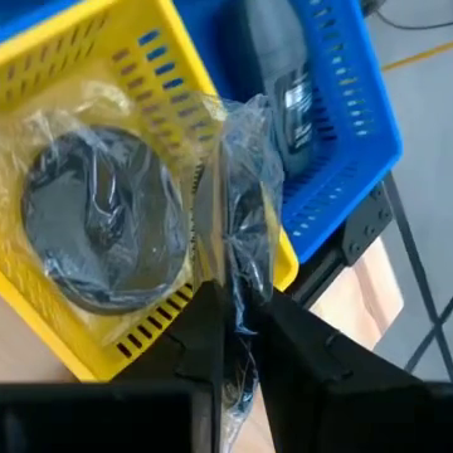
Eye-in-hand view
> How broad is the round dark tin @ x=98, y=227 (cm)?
7.5 cm
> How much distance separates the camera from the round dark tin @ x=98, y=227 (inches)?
7.6 in
